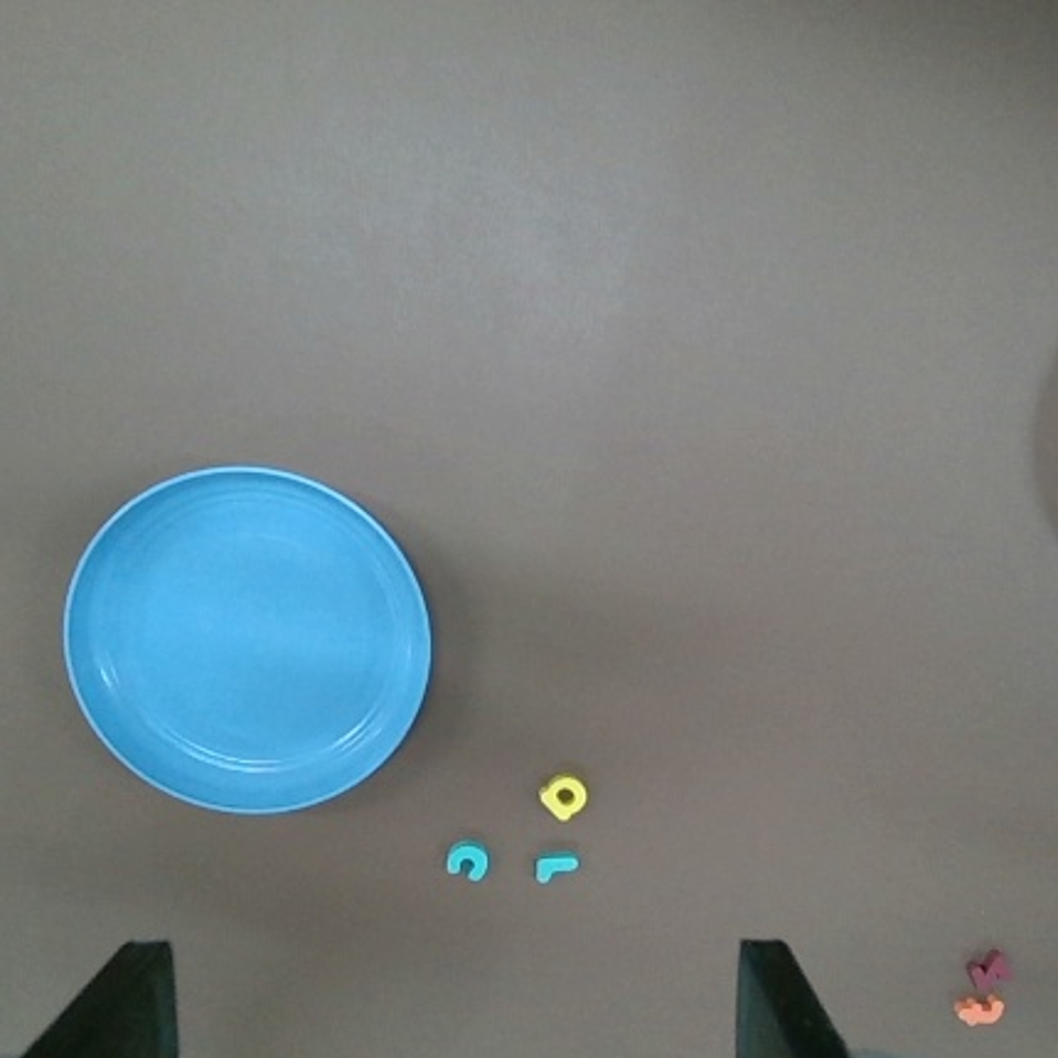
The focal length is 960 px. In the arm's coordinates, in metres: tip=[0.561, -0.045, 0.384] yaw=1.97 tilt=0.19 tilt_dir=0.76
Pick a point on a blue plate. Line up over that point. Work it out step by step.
Blue plate: at (247, 621)
Going straight down, the gripper lands at: (452, 532)
Offset right in the image ≈ -0.117 m
Offset up in the image ≈ -0.045 m
Image right, in the arm's axes = (cos(yaw), sin(yaw)) = (cos(1.97), sin(1.97)) = (-0.389, 0.921)
Image up, in the arm's axes = (-sin(yaw), cos(yaw)) = (-0.921, -0.389)
Move = offset right × image right + offset up × image up = -0.117 × (-0.389, 0.921) + (-0.045) × (-0.921, -0.389) = (0.087, -0.090) m
Target = tip + move = (0.561, -0.045) + (0.087, -0.090) = (0.648, -0.135) m
Distance to move = √(0.087² + (-0.090)²) = 0.125 m
Lined up to begin with (within 0.02 m)? 0.125 ≥ 0.02, so no
